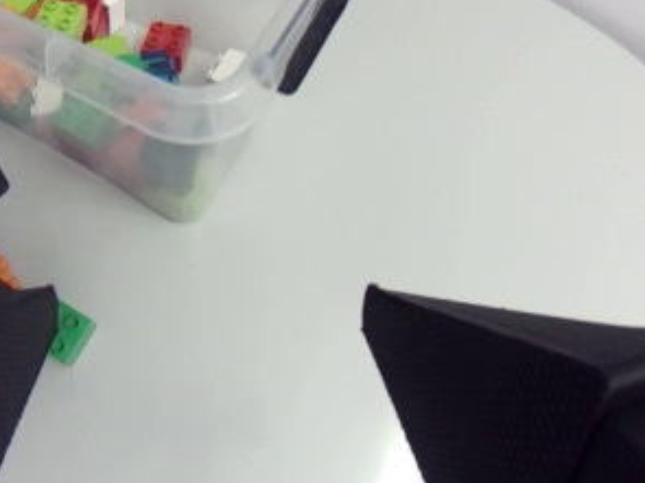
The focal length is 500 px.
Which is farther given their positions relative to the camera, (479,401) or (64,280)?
(64,280)

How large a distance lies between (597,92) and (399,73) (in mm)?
245

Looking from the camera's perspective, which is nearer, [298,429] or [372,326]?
[372,326]

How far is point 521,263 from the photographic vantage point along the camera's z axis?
365mm

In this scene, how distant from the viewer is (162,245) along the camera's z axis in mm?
306

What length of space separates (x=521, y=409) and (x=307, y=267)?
26.5cm

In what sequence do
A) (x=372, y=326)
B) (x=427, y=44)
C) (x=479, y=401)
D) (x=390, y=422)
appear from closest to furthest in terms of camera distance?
(x=479, y=401) < (x=372, y=326) < (x=390, y=422) < (x=427, y=44)

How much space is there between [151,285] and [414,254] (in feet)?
0.582

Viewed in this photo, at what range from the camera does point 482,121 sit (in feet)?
1.320

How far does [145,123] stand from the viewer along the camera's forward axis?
0.151 metres

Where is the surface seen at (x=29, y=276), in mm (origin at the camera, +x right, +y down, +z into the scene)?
(-184, 27, 278)

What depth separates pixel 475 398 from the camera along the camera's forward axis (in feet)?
0.238

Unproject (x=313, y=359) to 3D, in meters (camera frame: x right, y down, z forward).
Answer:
(-0.004, 0.074, 0.307)

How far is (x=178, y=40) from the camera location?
333 mm

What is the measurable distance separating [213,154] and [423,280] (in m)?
0.180

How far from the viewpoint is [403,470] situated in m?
0.296

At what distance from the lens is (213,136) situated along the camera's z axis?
156mm

